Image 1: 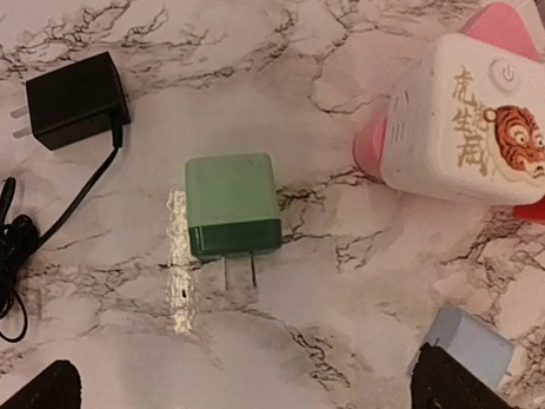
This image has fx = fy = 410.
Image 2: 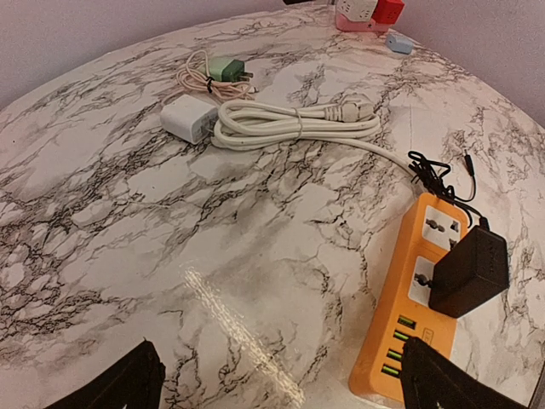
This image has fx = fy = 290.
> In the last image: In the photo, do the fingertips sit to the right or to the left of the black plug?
left
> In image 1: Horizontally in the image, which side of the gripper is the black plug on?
left
